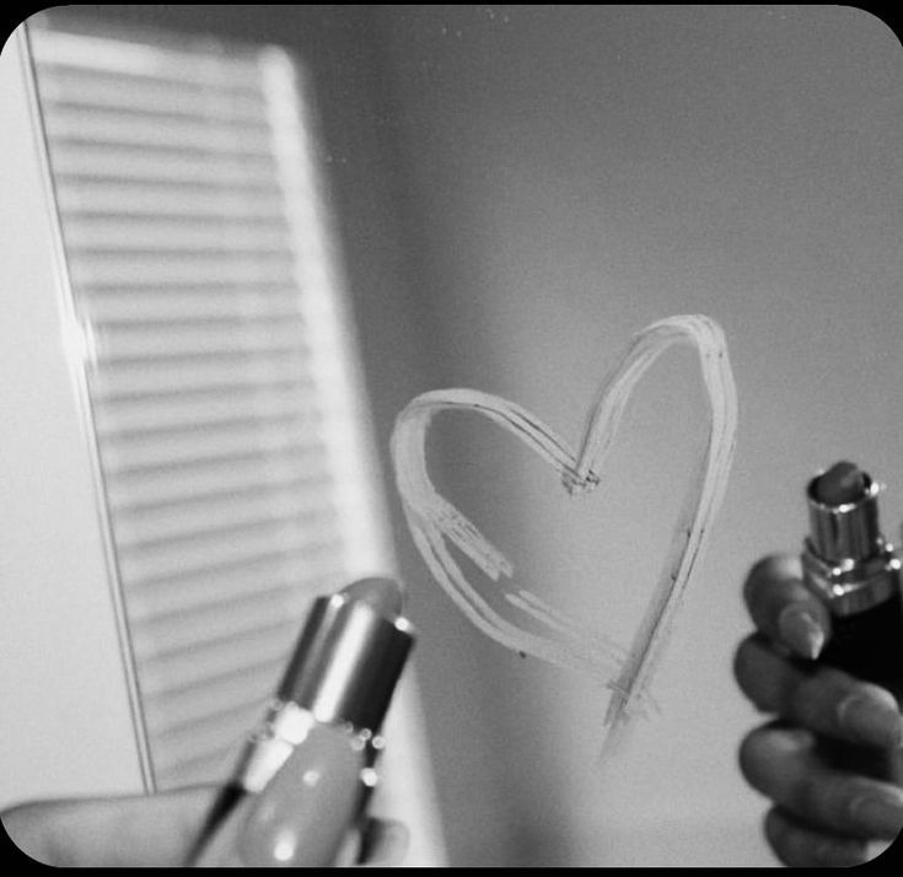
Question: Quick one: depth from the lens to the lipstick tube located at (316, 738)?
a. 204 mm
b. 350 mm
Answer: b

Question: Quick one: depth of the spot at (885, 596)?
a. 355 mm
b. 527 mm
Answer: a

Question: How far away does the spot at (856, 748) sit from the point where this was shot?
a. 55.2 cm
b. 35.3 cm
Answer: b

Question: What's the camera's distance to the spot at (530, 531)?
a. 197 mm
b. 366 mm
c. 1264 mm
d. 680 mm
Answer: b

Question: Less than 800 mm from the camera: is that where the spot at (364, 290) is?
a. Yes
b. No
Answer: a

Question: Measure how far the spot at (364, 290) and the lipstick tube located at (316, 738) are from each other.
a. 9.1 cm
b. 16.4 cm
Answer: a

